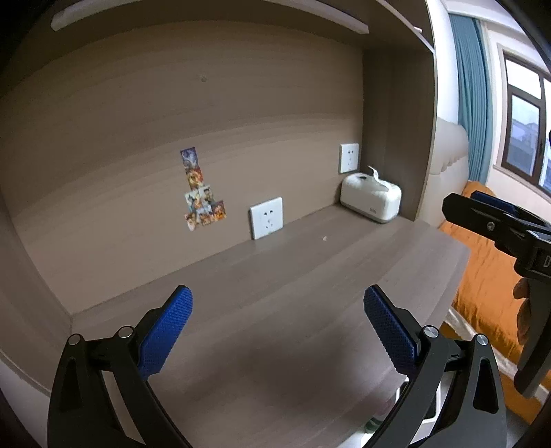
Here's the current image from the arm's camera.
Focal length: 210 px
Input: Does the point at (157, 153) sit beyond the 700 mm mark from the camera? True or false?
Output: false
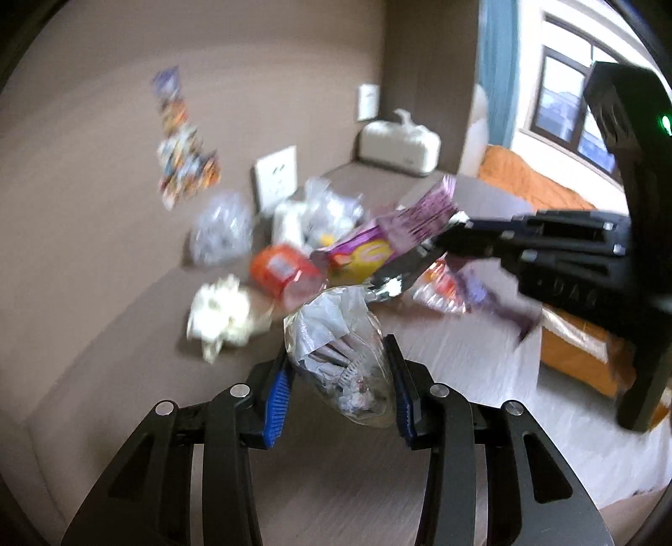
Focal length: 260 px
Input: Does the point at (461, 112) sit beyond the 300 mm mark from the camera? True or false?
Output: true
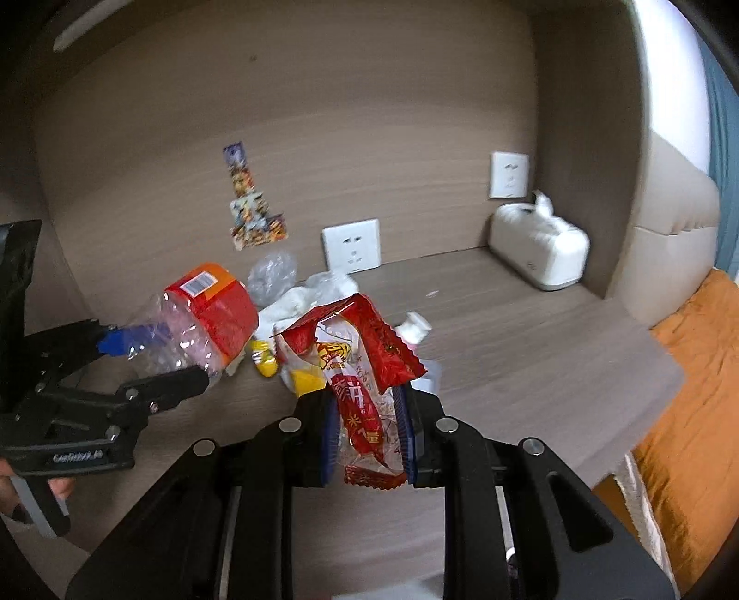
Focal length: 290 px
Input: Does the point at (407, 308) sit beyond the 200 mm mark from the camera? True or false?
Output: true
